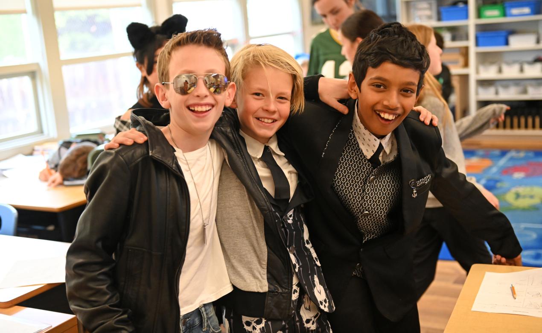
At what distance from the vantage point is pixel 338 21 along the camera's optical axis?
3803 mm

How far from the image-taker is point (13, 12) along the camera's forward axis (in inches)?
172

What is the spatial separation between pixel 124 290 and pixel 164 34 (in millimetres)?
1511

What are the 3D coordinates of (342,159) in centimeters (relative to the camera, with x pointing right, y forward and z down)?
(22, 171, -2)

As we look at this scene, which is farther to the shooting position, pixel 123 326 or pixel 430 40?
pixel 430 40

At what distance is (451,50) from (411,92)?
633 centimetres

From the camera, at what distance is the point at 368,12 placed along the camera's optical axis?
9.28 feet

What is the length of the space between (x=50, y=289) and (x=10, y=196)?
1.45m

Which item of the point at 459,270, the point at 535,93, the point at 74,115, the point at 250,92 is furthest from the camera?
the point at 535,93

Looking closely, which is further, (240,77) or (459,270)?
(459,270)

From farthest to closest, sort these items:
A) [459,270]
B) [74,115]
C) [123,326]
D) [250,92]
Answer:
[74,115], [459,270], [250,92], [123,326]

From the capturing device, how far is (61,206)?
3.00 meters

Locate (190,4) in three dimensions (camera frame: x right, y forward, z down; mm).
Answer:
(-867, 6062, -1732)

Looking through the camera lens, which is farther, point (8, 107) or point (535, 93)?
point (535, 93)

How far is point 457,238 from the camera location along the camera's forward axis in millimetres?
2562

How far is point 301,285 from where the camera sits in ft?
5.22

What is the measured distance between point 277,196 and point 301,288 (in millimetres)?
274

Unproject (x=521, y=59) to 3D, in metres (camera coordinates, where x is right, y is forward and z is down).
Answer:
(3.26, 7.38, -1.39)

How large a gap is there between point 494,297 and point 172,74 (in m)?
1.08

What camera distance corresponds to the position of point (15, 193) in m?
3.32

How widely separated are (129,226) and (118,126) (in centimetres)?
126

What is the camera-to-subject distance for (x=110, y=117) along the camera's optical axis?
5426 mm

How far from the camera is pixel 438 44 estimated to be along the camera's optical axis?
11.6 ft
